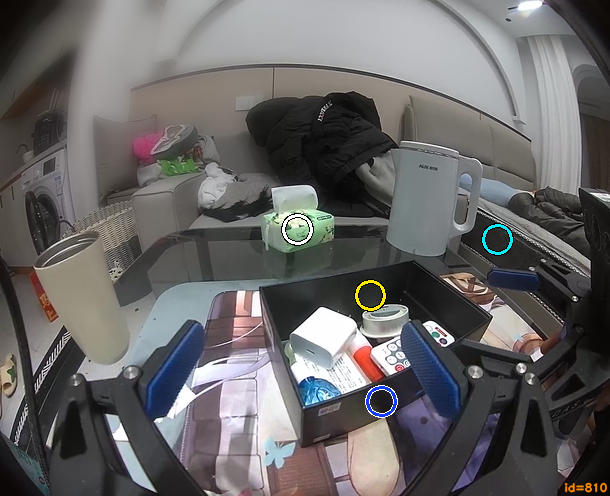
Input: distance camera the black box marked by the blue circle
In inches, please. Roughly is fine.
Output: 5 inches
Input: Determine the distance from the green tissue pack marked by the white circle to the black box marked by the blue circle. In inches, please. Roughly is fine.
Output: 13 inches
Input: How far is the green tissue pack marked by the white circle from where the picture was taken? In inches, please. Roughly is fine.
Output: 16 inches
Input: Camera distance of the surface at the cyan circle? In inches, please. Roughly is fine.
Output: 31 inches
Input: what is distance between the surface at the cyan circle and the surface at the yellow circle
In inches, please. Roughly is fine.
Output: 38 inches
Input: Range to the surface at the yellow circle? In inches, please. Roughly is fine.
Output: 9 inches
